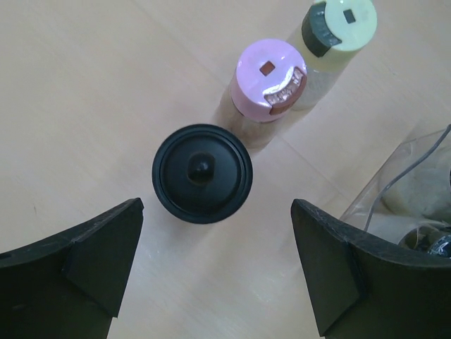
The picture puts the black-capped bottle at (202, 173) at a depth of sixteen centimetres.
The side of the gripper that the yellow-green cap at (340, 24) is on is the right.
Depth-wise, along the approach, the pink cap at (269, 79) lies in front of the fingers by seven centimetres.
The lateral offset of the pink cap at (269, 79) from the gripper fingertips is three centimetres right.
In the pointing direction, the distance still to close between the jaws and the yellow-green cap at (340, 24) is ten centimetres.
